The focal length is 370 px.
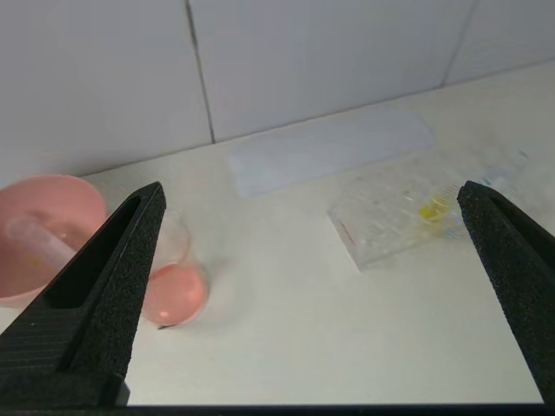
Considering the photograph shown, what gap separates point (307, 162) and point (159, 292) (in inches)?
10.16

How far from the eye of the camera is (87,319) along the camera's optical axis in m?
0.07

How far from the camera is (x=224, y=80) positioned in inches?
18.86

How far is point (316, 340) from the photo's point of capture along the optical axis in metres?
0.38

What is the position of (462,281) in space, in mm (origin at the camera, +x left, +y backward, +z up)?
(-208, -414, -83)

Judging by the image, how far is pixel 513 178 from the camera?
1.633 feet

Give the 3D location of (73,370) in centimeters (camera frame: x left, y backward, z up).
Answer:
(3.5, -6.5, -2.8)

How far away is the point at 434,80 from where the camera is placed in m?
0.60

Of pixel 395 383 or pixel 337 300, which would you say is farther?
pixel 337 300

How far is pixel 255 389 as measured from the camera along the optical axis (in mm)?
354

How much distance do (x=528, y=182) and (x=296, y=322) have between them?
37.2 cm

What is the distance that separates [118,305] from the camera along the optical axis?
0.276ft

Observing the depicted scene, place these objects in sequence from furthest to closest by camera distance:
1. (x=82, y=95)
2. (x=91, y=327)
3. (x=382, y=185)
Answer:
(x=382, y=185), (x=82, y=95), (x=91, y=327)

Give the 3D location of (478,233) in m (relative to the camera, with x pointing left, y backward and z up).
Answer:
(-0.059, -0.108, -0.008)

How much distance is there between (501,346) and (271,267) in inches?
9.90

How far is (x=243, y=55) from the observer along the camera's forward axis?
1.510 ft

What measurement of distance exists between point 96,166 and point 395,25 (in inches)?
17.69

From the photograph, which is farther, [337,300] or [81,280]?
[337,300]

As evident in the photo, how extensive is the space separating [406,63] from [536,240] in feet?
1.75

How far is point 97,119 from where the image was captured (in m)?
0.46

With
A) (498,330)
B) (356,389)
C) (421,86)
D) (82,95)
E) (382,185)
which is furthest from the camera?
(421,86)

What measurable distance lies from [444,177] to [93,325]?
0.51 m

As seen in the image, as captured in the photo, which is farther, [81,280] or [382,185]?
[382,185]
